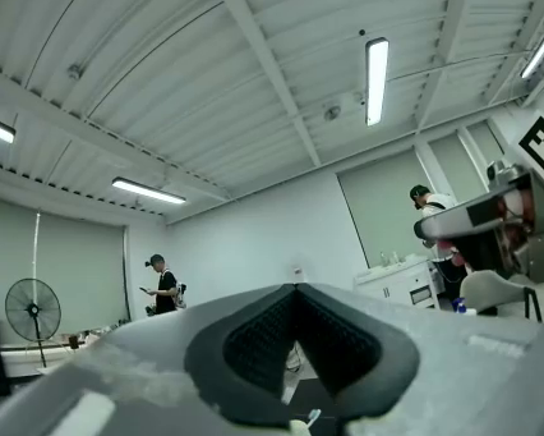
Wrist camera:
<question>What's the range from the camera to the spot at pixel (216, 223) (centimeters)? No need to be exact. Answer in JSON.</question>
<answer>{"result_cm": 383}</answer>
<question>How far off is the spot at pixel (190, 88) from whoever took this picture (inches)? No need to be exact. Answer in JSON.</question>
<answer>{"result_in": 55}</answer>
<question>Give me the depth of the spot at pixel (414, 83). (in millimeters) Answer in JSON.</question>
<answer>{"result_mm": 1643}</answer>
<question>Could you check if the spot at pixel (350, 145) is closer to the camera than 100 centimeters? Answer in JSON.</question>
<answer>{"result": false}</answer>
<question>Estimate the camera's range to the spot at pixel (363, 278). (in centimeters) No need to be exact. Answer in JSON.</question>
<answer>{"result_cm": 235}</answer>
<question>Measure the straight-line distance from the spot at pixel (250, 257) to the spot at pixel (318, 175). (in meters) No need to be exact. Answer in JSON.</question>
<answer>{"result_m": 1.86}</answer>
